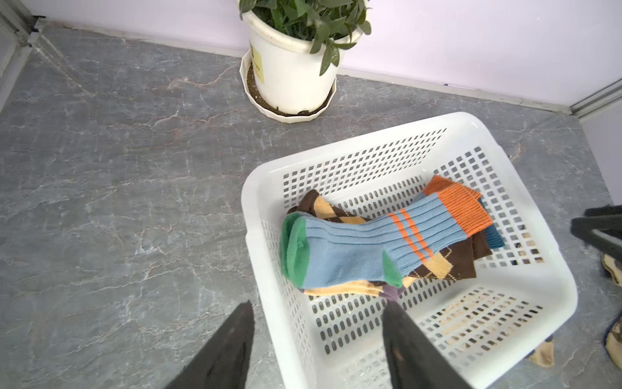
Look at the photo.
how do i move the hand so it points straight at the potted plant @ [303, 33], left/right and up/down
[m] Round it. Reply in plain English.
You point straight at the potted plant @ [303, 33] after moving 0.01 m to the left and 0.13 m up.
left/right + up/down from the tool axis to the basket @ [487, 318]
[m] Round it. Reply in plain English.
Before approaching the basket @ [487, 318], the arm must first move 0.22 m to the right and 0.17 m down.
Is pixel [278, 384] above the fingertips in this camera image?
No.
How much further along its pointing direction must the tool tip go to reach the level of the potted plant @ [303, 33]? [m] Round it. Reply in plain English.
In the gripper's forward direction, the gap from the tips to the potted plant @ [303, 33] measures 0.23 m.
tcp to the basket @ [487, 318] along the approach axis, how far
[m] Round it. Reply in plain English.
The basket @ [487, 318] lies ahead of the gripper tips, along the gripper axis, by 0.11 m.
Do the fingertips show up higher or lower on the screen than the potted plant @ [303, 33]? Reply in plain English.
The fingertips are lower in the shot.
